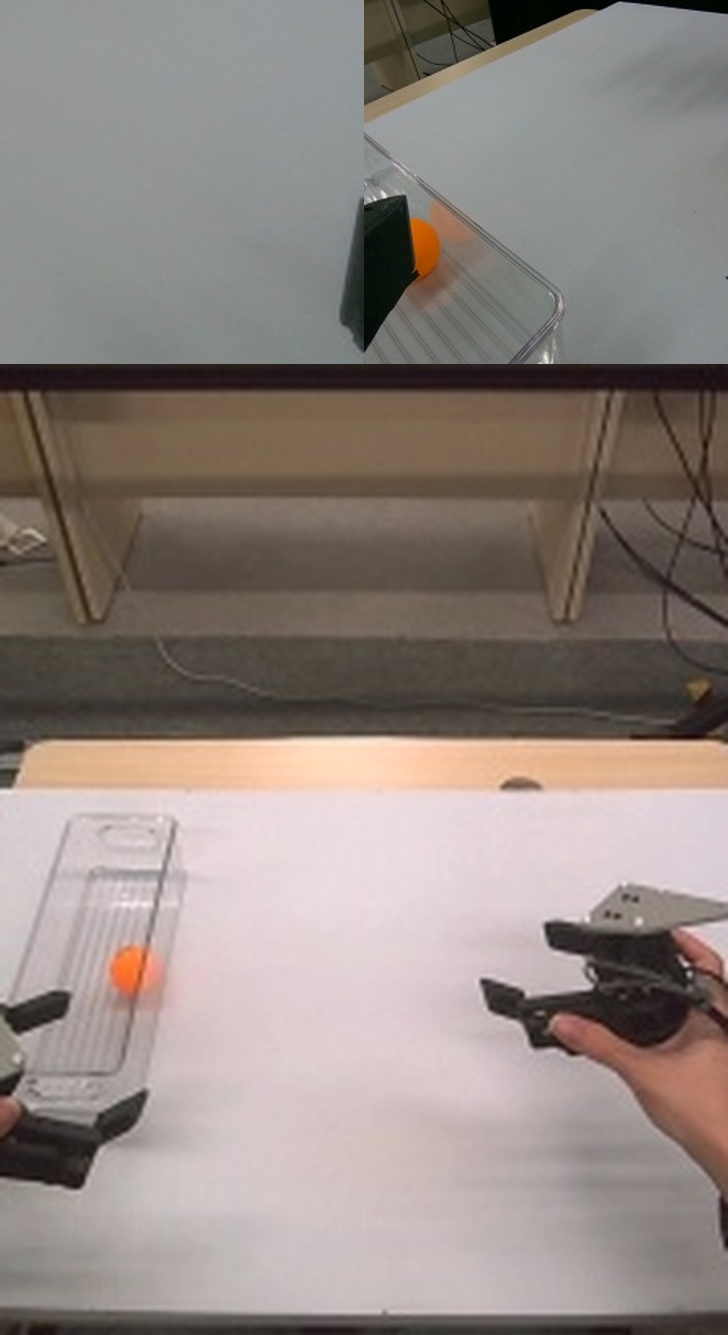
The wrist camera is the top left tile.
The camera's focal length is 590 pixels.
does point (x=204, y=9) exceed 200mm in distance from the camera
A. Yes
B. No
A
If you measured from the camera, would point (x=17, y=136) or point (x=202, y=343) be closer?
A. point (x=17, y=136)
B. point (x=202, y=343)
B
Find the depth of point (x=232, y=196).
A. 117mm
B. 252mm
B
